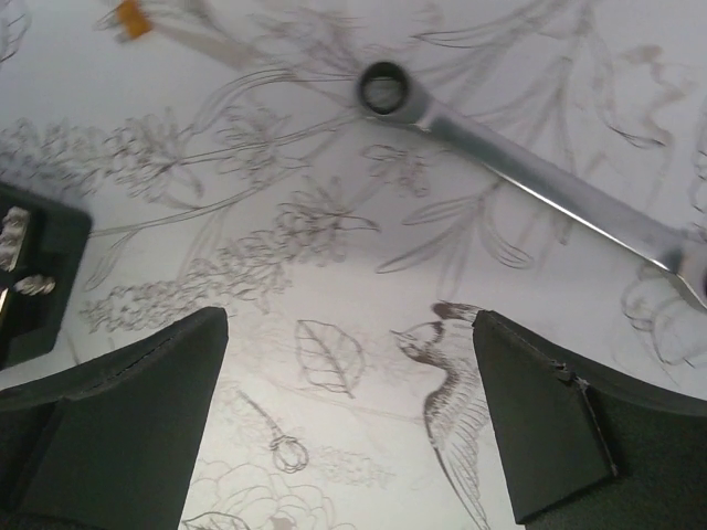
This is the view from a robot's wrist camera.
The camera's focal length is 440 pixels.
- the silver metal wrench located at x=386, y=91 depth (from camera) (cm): 22
